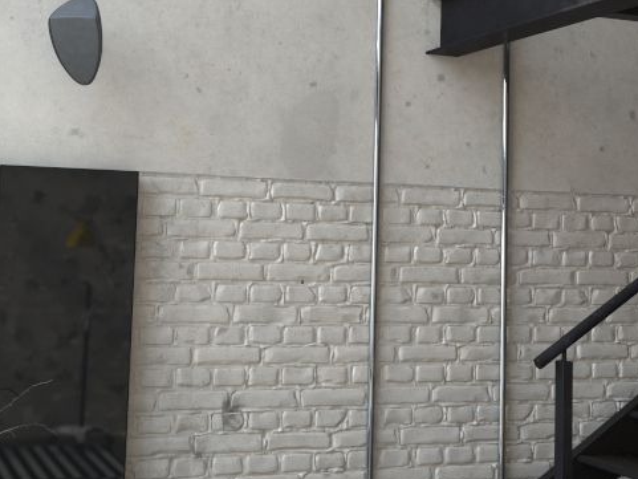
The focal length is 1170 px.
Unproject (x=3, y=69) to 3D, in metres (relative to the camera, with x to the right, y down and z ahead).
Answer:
(-1.10, -0.59, 4.08)

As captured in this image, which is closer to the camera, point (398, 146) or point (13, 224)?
point (13, 224)

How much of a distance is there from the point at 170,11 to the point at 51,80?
51 cm

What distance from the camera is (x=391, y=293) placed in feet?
15.2

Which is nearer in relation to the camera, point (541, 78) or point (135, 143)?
point (135, 143)

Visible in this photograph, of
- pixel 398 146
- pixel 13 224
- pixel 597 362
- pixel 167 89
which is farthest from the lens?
pixel 597 362

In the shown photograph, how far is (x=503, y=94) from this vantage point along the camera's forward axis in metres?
4.78

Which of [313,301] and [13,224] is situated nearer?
[13,224]

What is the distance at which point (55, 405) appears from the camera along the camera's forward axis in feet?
13.4

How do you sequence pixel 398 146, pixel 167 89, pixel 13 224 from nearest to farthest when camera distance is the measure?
pixel 13 224, pixel 167 89, pixel 398 146

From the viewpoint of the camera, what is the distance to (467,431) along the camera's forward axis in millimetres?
4759

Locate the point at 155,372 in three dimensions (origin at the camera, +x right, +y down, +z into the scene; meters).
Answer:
(-0.58, 0.47, 4.30)

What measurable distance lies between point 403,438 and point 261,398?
0.61m

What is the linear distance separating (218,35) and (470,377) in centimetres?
169

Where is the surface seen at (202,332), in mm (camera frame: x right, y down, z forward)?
(-426, 335, 4358)

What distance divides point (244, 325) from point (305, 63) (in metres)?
1.02

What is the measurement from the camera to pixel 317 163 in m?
4.51

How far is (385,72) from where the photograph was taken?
461 cm

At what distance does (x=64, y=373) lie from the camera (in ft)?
13.4

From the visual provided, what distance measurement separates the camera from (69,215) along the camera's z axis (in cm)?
409

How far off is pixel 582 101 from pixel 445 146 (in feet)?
2.27

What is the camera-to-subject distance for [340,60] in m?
4.54

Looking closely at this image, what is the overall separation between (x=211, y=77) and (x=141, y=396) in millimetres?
1182
